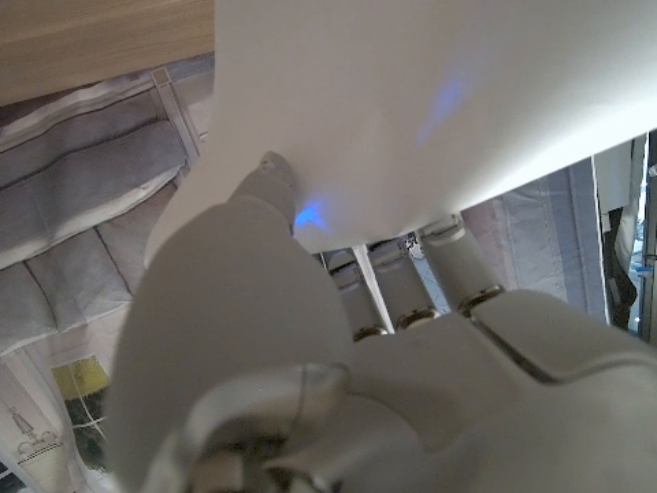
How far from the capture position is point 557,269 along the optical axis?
71.9cm

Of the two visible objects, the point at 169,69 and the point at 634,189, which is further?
the point at 634,189

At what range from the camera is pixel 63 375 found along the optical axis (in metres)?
0.64

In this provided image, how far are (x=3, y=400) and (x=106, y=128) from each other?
0.60 metres

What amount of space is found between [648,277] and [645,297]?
0.345 feet

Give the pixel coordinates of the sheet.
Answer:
[466,95]

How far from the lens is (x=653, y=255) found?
4.964 ft

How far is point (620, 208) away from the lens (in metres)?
1.62

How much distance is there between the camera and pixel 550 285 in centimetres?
72.4

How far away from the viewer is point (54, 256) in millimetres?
583

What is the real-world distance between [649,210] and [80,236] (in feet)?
7.28

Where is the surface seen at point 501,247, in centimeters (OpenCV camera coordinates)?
(39.1, 0.2, 69.6)

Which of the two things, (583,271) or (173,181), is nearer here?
(173,181)

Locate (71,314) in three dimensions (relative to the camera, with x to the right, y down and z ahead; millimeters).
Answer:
(-514, 125, 597)

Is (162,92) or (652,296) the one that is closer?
(162,92)

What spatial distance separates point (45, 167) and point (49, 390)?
1.483 feet

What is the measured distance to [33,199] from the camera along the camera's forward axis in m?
0.57

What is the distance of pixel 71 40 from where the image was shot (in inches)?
15.48
